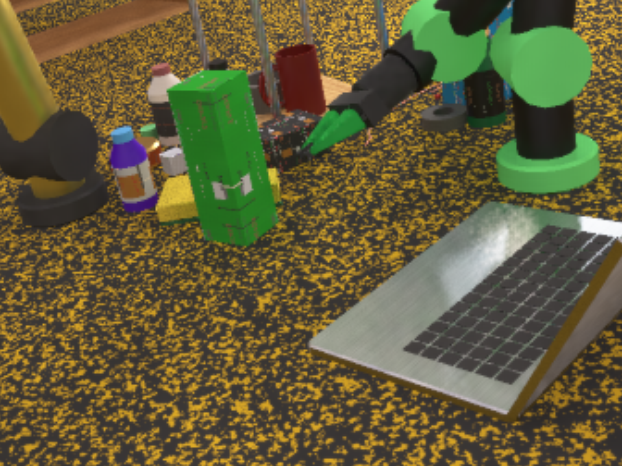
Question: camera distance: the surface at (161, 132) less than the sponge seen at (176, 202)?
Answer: no

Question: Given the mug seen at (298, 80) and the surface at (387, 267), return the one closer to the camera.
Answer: surface at (387, 267)

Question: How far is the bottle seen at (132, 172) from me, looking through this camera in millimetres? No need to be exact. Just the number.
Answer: 1283

